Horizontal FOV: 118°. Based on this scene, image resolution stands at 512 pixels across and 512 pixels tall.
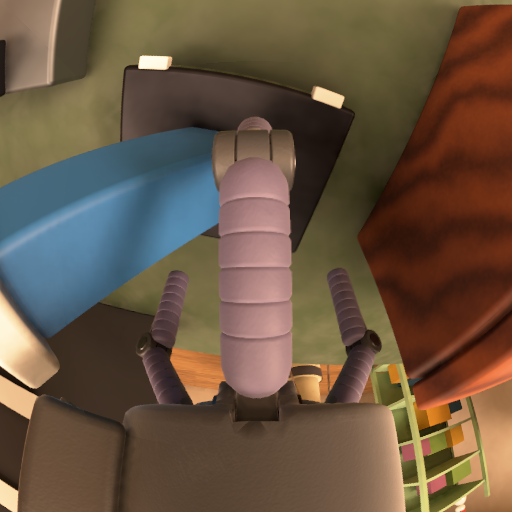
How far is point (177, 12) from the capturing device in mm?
91

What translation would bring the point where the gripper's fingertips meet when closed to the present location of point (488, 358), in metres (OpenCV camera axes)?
(0.099, 0.053, -0.066)

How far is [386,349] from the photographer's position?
1.207 feet

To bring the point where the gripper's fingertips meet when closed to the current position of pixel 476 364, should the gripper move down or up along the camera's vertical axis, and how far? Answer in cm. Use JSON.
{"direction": "down", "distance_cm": 5.7}

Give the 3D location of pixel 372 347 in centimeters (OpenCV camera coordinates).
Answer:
(5.8, 4.6, 10.9)

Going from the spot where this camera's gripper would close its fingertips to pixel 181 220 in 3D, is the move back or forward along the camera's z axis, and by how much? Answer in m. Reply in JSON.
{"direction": "back", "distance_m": 0.040}

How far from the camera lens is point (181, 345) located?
351mm

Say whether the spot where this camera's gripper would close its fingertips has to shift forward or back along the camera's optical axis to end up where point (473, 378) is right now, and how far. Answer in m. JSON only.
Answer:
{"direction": "back", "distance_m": 0.062}

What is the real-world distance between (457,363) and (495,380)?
5.8cm

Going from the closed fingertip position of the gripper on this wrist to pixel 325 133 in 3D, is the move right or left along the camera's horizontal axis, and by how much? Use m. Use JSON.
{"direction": "right", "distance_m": 0.034}

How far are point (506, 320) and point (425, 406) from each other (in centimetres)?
6.3

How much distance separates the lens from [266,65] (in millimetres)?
118

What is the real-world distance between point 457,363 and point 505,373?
55mm

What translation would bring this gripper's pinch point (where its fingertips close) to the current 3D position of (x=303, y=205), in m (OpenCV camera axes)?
(0.027, -0.020, 0.008)

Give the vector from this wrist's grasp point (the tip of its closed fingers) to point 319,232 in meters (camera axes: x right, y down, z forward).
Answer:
(0.053, -0.011, 0.071)

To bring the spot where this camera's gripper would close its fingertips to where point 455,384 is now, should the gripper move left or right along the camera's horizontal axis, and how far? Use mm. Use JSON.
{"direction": "right", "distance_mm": 94}

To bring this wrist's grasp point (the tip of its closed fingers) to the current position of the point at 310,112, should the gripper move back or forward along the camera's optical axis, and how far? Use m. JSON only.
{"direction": "back", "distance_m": 0.028}

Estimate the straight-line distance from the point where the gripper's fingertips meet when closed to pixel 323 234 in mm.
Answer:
93

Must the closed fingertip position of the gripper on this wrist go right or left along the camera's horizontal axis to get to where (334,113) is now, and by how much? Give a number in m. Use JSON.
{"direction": "right", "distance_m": 0.038}

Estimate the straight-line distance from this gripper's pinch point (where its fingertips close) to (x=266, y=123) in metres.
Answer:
0.064
